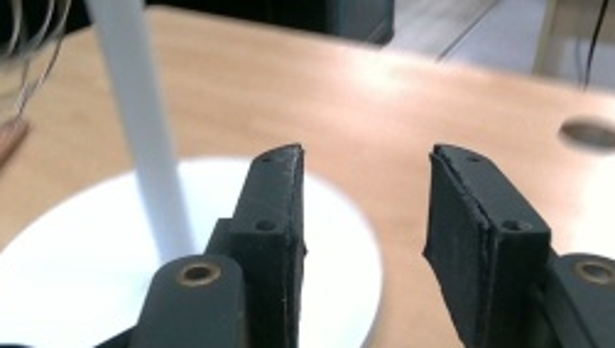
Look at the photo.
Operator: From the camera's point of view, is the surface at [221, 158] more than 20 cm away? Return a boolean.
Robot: True
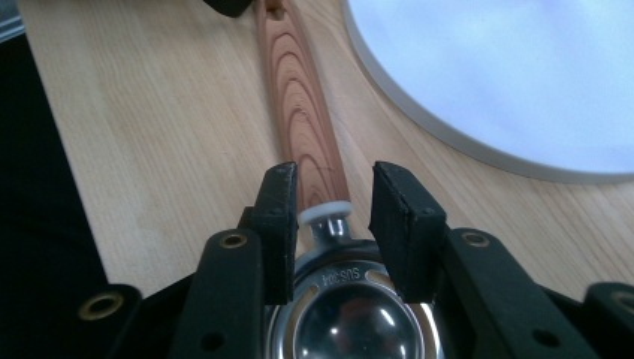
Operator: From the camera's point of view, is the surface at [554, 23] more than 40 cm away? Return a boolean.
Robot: False
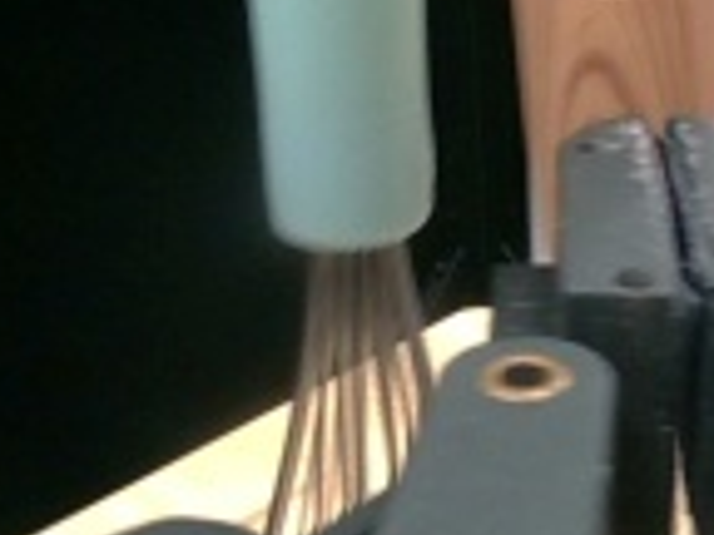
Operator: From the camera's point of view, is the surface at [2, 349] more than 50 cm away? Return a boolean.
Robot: True
